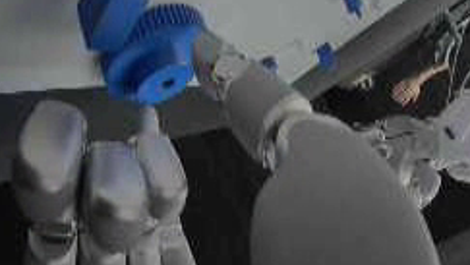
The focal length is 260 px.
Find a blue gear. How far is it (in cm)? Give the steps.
Pixel: (153, 66)
Edge pixels: (121, 97), (198, 13)
Size in the image = √((198 − 121)² + (97 − 13)²) = 114 px
True size ≈ 5.5 cm
Depth = focal length × true size / size in the image = 260 × 5.5 / 114 = 12.5 cm
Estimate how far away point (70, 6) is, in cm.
8.6
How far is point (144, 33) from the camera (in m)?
0.109
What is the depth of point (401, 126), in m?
0.269
